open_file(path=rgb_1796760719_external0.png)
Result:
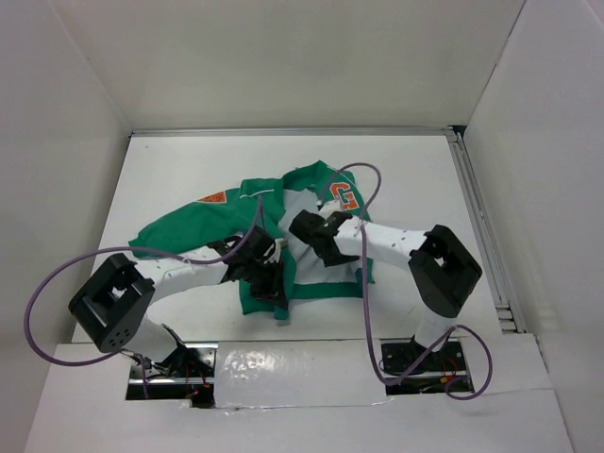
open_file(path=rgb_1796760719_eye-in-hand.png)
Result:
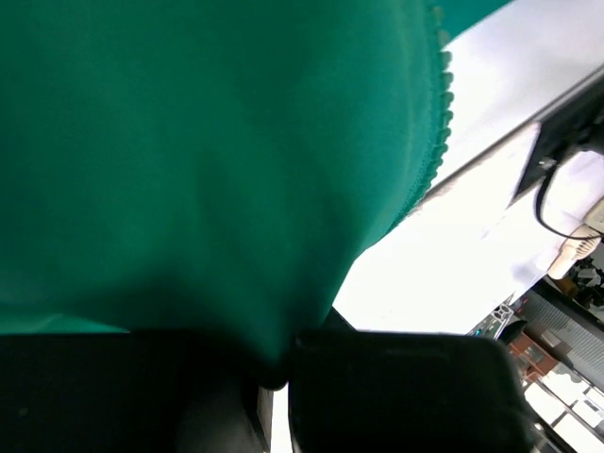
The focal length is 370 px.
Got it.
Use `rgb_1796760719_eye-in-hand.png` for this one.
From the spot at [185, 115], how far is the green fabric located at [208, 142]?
about 8 millimetres
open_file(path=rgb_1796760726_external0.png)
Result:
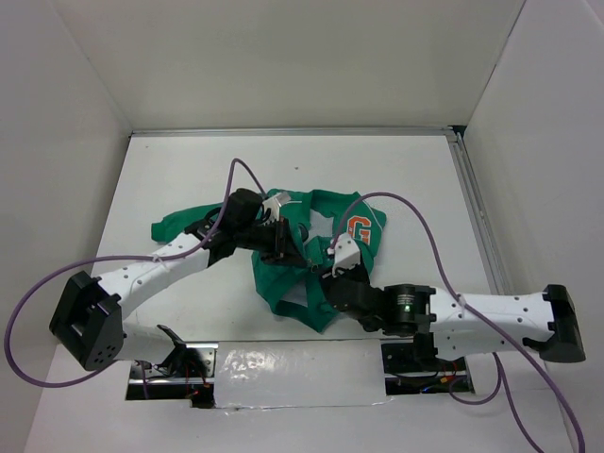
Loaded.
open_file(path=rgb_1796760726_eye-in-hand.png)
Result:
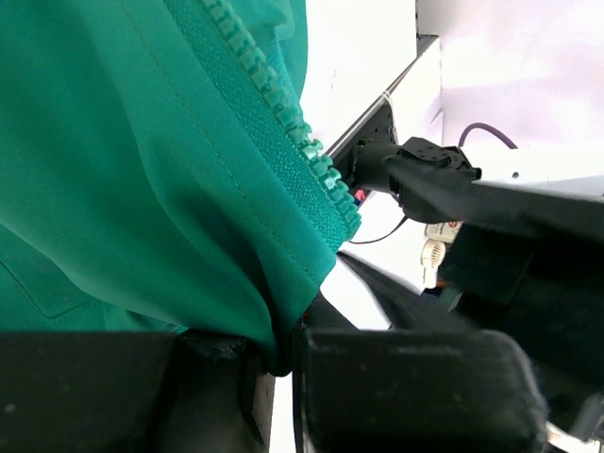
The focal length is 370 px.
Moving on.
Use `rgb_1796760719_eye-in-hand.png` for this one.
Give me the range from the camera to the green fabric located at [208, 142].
about 87 millimetres
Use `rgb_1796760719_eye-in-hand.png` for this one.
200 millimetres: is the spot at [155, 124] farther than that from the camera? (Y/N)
N
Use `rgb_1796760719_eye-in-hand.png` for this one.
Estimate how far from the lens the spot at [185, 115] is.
about 85 millimetres
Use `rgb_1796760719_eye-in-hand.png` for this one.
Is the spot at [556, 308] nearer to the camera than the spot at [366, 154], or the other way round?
the spot at [366, 154]
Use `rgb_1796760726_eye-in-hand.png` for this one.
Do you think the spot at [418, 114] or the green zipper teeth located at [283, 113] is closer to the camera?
the green zipper teeth located at [283, 113]
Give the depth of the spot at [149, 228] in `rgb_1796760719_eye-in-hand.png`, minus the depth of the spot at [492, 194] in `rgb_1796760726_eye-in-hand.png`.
-98 millimetres
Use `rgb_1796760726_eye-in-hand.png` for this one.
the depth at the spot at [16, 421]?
about 29 millimetres
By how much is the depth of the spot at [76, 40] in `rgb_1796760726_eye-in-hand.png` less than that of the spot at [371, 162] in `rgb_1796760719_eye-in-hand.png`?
29 millimetres
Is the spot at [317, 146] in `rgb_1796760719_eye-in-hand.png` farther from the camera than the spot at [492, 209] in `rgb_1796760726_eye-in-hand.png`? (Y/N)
N
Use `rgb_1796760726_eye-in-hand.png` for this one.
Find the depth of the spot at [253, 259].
about 83 millimetres
